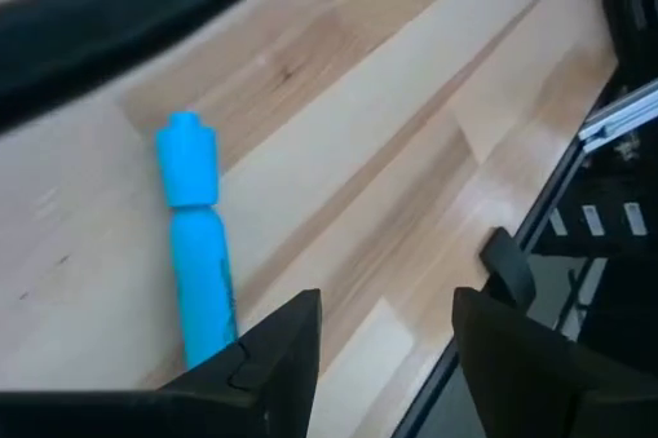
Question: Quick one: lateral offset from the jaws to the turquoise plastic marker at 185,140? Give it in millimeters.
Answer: Left 62 millimeters.

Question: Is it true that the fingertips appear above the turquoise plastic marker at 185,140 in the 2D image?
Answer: No.

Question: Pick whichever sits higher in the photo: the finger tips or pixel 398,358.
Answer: The finger tips.

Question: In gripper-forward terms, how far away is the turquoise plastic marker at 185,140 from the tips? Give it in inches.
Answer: Around 1.3 inches.

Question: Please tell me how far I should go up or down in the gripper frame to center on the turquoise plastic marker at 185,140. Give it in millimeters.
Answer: Up 39 millimeters.

